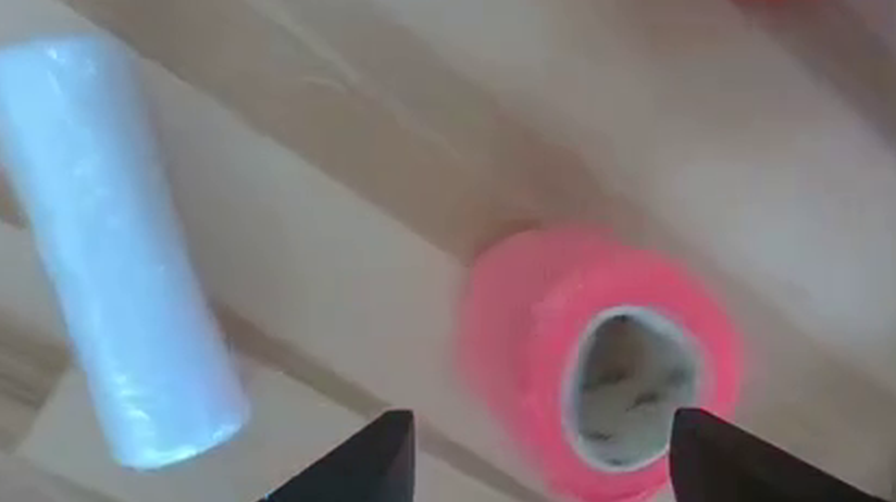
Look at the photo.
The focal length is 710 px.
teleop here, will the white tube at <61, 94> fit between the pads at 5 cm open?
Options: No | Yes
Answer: Yes
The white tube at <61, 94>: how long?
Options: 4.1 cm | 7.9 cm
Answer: 7.9 cm
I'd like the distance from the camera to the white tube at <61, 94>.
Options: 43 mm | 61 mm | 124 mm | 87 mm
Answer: 124 mm
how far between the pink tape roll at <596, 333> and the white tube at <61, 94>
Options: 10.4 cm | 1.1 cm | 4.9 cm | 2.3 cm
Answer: 10.4 cm
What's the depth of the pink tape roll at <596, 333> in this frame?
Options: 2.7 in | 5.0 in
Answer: 5.0 in
